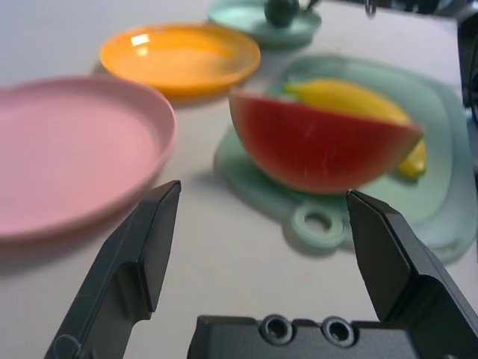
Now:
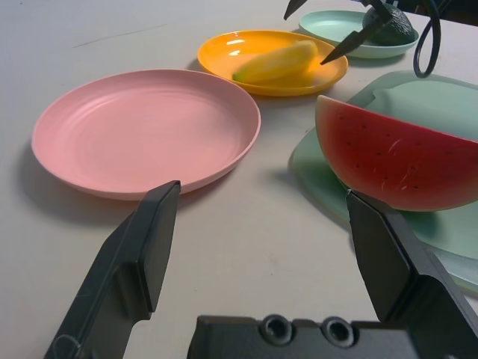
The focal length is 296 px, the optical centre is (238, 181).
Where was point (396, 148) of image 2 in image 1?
[312, 135]
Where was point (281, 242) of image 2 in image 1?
[216, 249]
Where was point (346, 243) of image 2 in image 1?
[281, 237]
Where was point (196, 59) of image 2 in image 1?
[99, 62]
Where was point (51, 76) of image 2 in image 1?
out of view
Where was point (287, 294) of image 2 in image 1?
[229, 303]
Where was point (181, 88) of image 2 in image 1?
[85, 97]
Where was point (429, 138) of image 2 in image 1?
[339, 122]
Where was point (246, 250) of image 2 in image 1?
[180, 266]
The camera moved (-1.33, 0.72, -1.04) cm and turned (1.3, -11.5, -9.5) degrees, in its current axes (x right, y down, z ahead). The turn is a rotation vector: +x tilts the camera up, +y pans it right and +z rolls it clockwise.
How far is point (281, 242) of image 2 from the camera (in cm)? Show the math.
Same point in image 1: (216, 249)
Lens distortion: small
Corrected for the turn = (216, 249) rotated by (-1.3, 11.5, 9.5) degrees = (264, 257)
Parallax in x = 264 - 281 = -17 px
Pixels from centre = 264 - 238 = 26 px
Depth = (focal length * move right - pixels from centre * move ahead) / parallax = (296 * (-1.33) - 26 * (-1.04)) / (-17) = (-393.68 - (-27.04)) / (-17) = -366.64 / (-17) = 21.6 cm
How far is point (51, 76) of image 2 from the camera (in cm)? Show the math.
Same point in image 1: out of view, so can't triangulate
Estimated depth: about 37.8 cm
